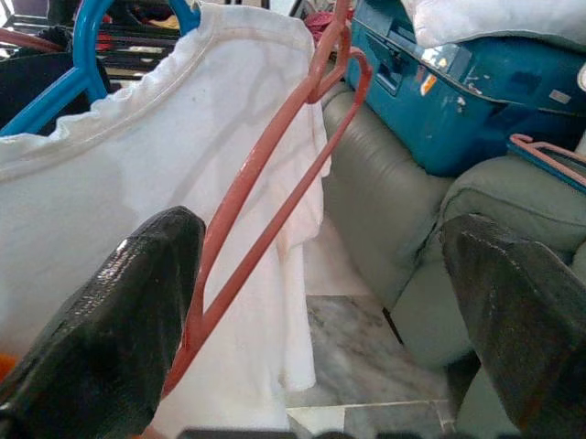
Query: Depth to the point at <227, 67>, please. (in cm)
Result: That's 22.1 centimetres.
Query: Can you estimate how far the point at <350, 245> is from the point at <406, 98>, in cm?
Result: Roughly 41.1 centimetres.
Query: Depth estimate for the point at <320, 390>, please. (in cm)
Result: 82.6 centimetres from the camera.
